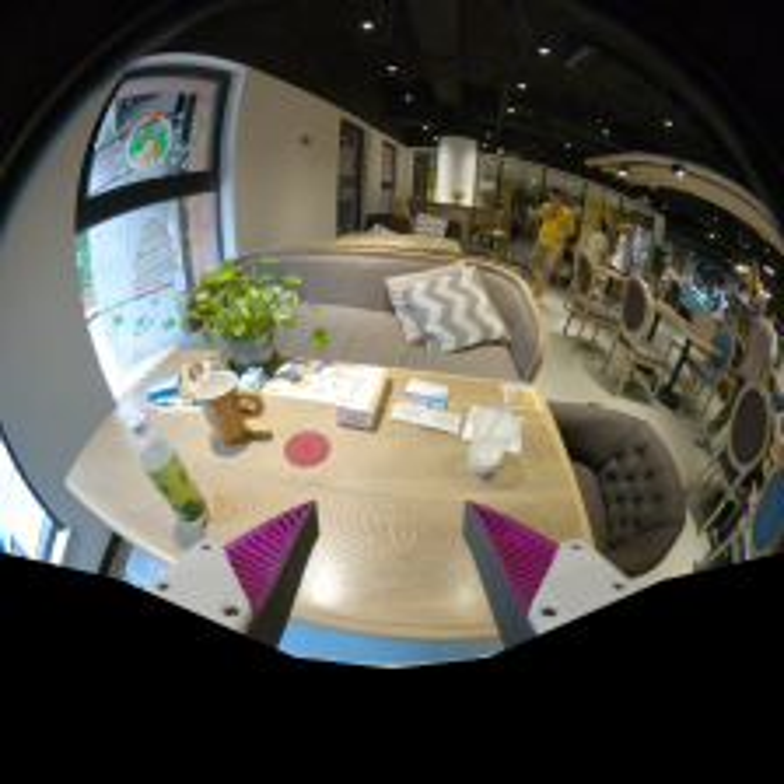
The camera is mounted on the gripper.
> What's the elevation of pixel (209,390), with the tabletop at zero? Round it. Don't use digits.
four inches
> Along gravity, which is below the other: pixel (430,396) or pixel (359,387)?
pixel (430,396)
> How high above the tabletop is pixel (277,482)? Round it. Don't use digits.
zero inches
